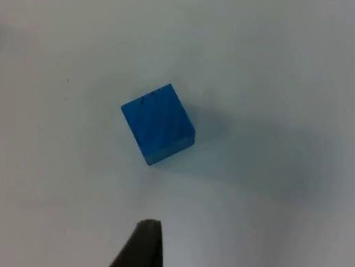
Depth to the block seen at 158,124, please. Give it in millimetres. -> 347 mm
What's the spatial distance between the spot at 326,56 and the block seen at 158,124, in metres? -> 0.192 m
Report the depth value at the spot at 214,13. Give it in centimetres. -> 43.3 cm
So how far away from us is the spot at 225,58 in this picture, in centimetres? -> 41.9 cm
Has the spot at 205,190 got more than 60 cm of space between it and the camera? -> nope
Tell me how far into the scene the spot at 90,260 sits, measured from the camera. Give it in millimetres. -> 364 mm
